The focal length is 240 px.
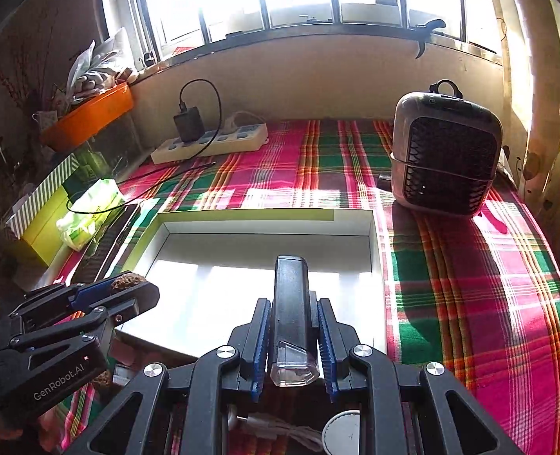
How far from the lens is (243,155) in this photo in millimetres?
403

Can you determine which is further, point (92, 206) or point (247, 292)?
point (92, 206)

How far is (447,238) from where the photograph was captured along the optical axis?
0.690 feet

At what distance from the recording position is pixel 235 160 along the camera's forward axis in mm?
396

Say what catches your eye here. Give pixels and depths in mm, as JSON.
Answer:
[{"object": "walnut", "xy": [128, 281], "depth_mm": 136}, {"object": "small heater", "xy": [445, 151], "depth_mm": 179}, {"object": "white round disc", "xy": [343, 435], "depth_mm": 92}]

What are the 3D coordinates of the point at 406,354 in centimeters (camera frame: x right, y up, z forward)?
(9.4, -9.4, 14.3)

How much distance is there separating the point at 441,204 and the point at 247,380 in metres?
0.247

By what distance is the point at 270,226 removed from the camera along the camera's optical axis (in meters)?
0.243

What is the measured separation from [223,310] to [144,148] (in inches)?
22.82

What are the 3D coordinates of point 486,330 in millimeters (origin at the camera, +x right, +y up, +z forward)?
(176, -84, 134)

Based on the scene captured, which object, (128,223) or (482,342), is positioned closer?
(482,342)

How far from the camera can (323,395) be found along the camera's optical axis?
5.33 inches

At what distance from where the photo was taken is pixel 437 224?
0.226 metres

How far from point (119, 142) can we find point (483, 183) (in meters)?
0.702

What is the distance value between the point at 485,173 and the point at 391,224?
11.9 centimetres

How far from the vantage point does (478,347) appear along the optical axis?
12.7 centimetres

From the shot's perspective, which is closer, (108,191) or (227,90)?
(108,191)

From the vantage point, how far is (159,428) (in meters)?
0.043
